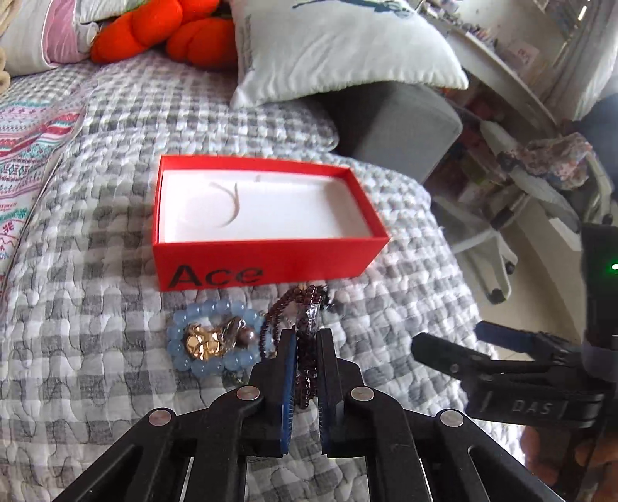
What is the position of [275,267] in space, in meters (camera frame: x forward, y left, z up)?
(0.211, 0.025, -0.005)

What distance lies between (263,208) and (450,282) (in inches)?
9.46

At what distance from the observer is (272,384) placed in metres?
0.084

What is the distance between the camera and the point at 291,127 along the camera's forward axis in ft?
1.398

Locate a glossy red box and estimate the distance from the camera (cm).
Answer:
[266, 216], 22.4 cm

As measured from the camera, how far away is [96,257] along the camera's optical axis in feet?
0.599

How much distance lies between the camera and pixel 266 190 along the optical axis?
0.241 m

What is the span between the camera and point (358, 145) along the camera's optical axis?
1.440 ft

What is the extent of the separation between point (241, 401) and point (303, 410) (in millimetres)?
124

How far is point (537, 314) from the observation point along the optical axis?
3.141 ft

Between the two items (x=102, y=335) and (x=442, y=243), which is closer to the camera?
(x=102, y=335)

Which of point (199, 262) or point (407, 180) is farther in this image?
point (407, 180)

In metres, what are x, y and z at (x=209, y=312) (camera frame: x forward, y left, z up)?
(0.195, 0.072, -0.038)

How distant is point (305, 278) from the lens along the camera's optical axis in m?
0.240

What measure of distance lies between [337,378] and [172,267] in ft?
0.447

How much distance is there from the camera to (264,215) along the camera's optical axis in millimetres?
224

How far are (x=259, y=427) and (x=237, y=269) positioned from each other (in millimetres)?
143

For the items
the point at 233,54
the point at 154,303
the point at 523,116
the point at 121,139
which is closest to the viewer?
the point at 154,303
